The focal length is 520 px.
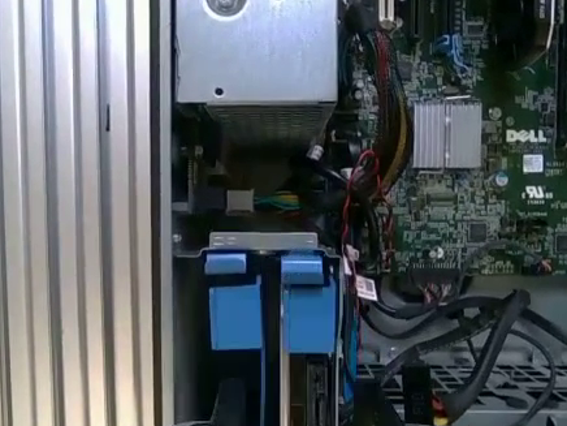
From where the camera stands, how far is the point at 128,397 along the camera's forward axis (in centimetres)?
36.3

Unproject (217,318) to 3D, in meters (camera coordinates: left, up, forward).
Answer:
(0.027, -0.043, 0.208)

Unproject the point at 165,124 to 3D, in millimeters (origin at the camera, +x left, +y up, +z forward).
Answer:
(45, 33, 196)

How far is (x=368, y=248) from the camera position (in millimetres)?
323

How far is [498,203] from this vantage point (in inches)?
13.78

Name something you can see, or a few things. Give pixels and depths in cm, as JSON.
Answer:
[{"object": "motherboard", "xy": [494, 203], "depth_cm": 35.0}]

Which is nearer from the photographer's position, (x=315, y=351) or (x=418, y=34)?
(x=315, y=351)

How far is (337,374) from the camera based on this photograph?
8.62 inches

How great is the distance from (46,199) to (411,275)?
0.263 m

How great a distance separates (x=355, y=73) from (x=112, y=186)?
18.6cm

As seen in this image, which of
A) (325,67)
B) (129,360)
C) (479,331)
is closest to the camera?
(325,67)

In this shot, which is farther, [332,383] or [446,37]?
[446,37]

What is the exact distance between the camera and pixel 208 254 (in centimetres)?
20.9

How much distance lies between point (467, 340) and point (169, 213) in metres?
0.247

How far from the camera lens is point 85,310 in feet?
1.198

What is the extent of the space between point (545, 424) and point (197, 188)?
0.716 feet

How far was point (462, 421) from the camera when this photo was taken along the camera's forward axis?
0.884 feet

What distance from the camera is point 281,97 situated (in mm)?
203
